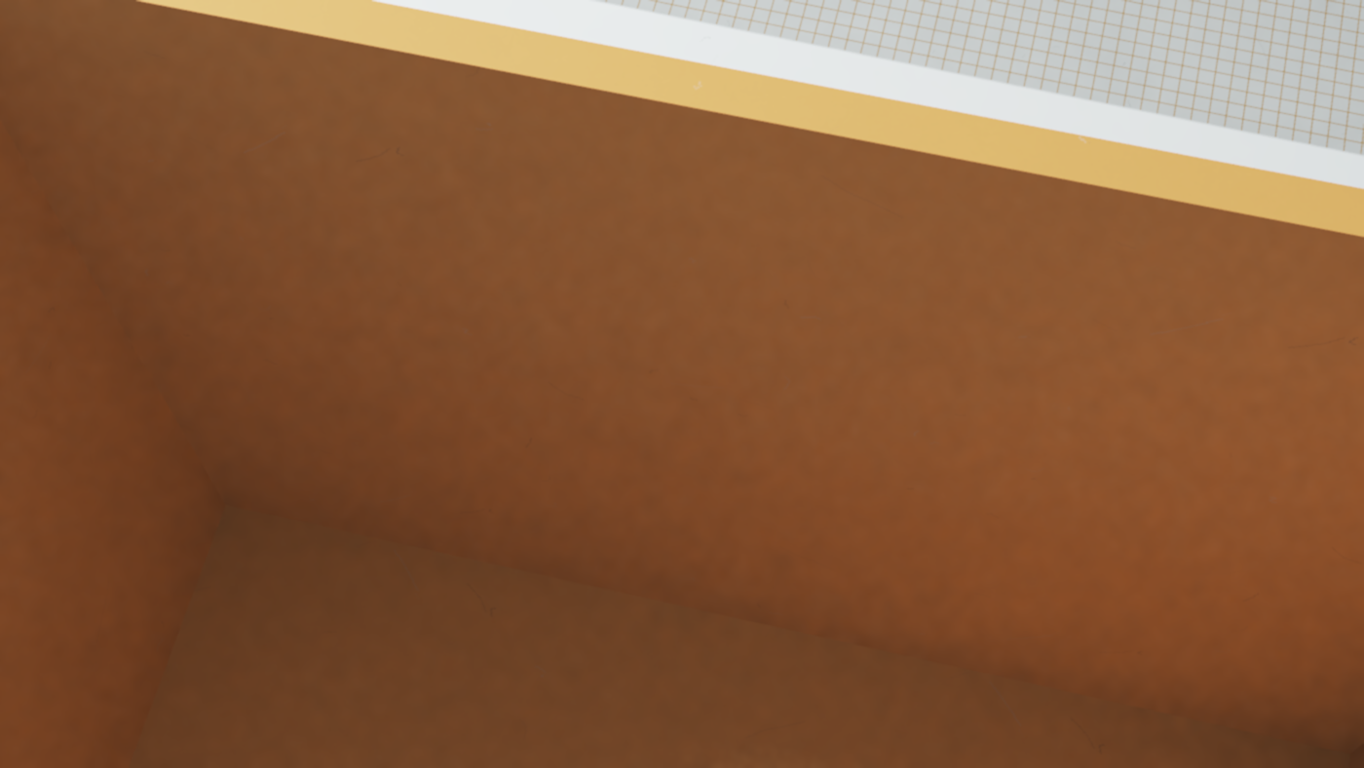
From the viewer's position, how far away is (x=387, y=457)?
0.422 metres

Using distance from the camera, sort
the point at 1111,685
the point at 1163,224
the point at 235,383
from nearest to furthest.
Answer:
the point at 1163,224 < the point at 235,383 < the point at 1111,685

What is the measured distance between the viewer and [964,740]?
450 mm

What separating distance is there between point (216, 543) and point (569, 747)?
0.344ft

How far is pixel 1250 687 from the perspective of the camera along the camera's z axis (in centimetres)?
42.4

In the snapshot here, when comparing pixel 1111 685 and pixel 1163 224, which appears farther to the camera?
pixel 1111 685

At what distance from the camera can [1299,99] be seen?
1.466 meters

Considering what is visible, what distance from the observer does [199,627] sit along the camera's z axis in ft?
1.522

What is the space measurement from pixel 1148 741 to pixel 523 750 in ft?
0.492

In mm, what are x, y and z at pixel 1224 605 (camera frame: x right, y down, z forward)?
(112, 46, 386)

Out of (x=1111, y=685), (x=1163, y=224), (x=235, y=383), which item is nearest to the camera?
(x=1163, y=224)

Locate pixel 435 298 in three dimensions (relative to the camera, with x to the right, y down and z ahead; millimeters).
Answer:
(-45, -16, 345)

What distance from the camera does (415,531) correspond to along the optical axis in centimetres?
46.3

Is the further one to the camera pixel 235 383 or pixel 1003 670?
pixel 1003 670

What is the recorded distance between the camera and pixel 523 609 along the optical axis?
1.527ft

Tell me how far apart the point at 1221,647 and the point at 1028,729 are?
61mm

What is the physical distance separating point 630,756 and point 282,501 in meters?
0.107

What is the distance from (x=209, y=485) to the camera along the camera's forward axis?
0.464 metres

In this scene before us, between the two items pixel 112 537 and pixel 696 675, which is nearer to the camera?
pixel 112 537

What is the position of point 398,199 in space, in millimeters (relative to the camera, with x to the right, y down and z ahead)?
(-48, -31, 315)

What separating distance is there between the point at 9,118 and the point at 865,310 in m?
0.150

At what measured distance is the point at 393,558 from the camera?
47.2 centimetres

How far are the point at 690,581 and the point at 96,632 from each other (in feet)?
0.446
